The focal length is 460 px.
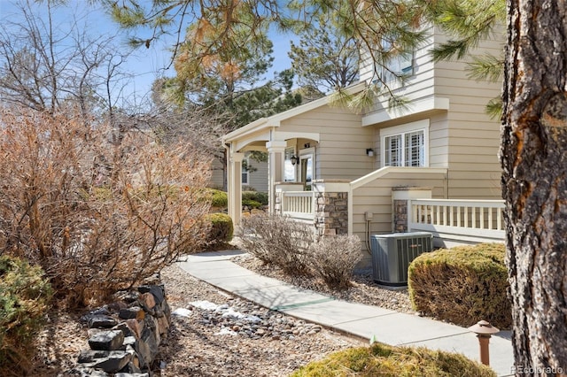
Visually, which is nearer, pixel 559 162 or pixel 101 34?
pixel 559 162

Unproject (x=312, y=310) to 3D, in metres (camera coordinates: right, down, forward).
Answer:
(0.37, 1.56, 5.85)

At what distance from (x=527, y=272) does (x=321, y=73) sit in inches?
730

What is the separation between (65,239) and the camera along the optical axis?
4.32 metres

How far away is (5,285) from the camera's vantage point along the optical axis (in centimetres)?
285

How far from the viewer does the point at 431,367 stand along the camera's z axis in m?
2.26

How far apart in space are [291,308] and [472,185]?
6.26 meters

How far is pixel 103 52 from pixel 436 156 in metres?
8.15

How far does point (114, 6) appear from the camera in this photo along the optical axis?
17.6ft

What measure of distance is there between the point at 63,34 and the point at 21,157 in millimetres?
8024

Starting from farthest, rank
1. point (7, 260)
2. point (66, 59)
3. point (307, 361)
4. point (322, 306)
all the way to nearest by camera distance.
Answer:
1. point (66, 59)
2. point (322, 306)
3. point (307, 361)
4. point (7, 260)

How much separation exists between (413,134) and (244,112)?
1154 cm

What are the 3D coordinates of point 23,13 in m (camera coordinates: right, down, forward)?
(-5.87, -3.95, 10.31)

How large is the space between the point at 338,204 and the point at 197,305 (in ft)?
12.1

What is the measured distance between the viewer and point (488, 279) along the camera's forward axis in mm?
5082

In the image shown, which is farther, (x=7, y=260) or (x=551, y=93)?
(x=7, y=260)

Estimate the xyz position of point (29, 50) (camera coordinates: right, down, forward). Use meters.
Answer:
(-5.73, -3.11, 10.31)

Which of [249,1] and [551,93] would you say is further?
[249,1]

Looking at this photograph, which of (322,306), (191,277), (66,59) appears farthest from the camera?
(66,59)

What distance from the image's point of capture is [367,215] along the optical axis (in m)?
8.99

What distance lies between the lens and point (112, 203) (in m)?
4.48

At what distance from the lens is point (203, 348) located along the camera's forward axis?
450cm

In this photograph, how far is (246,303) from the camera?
251 inches
